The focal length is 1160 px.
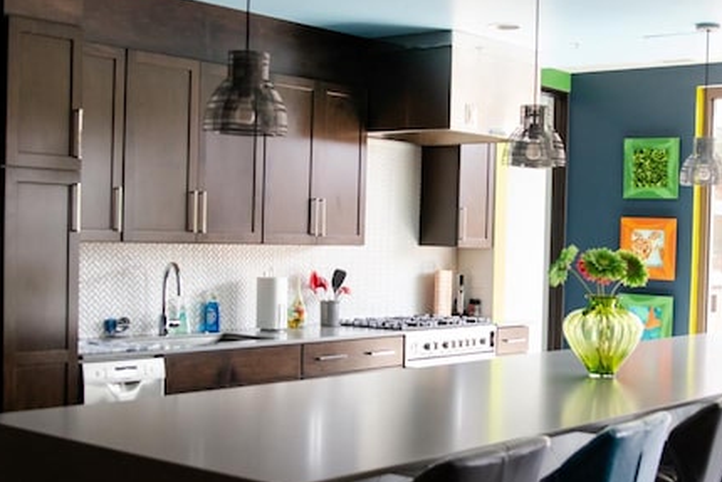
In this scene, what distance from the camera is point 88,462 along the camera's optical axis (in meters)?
2.87

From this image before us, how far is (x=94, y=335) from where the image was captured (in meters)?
5.79

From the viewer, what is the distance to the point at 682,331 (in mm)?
8199

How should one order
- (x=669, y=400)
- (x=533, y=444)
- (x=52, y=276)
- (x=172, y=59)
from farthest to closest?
(x=172, y=59) → (x=52, y=276) → (x=669, y=400) → (x=533, y=444)

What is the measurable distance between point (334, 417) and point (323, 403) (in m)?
0.26

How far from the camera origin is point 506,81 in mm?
7005

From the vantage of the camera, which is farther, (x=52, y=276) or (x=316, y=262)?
(x=316, y=262)

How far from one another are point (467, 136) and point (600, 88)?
6.39 ft

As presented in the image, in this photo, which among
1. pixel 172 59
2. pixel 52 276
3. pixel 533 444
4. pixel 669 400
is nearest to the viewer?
pixel 533 444

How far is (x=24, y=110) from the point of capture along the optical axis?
188 inches

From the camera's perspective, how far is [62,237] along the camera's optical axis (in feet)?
16.0

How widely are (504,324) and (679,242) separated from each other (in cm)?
167

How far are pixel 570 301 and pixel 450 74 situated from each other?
110 inches

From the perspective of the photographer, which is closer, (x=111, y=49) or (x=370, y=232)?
(x=111, y=49)

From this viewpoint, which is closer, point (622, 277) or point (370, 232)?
point (622, 277)

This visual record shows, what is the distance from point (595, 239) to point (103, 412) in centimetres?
583

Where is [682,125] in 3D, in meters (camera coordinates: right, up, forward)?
(2.29, 0.83, 8.21)

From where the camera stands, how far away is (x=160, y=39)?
18.9 feet

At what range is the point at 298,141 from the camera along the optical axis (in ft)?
21.1

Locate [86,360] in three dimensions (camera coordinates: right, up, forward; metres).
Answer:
(-1.18, -0.52, 5.04)

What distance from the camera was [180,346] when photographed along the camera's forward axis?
5.53 m

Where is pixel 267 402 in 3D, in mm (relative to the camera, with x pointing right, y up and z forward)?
(-284, -492, 3539)

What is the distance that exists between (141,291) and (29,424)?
2888 millimetres
